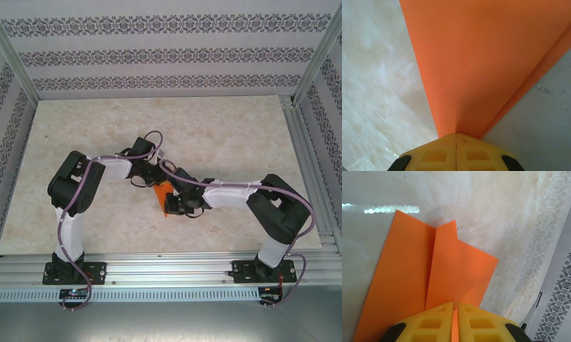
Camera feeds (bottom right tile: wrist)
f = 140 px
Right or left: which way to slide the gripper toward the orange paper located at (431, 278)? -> Left.
